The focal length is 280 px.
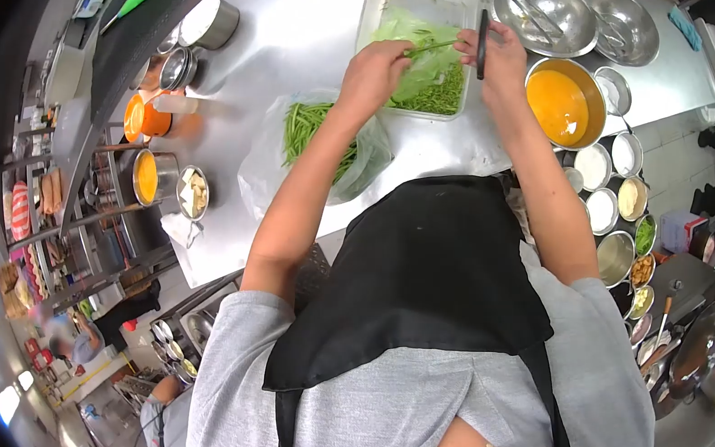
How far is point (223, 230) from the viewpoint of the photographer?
2.806 feet

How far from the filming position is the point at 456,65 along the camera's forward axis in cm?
53.7

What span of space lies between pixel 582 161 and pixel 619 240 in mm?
313

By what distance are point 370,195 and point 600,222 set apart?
2.082 feet

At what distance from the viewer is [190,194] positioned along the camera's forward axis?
783 mm

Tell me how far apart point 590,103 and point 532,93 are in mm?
143

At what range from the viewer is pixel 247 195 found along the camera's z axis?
0.53 meters

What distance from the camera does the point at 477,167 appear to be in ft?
1.90

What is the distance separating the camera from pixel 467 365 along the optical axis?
6.27 inches

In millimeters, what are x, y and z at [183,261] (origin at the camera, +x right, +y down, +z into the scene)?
(-693, 143, 939)

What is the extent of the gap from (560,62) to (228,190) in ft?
3.18

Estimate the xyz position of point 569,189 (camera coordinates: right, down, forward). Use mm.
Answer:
(281, -49, 291)

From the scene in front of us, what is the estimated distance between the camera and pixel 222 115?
75.5 centimetres

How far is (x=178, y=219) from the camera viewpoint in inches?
34.39

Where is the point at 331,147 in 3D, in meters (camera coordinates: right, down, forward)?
(-0.036, -0.102, 0.367)

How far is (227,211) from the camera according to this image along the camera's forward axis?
834 mm

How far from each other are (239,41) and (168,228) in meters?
0.70

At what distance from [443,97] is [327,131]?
0.33 metres
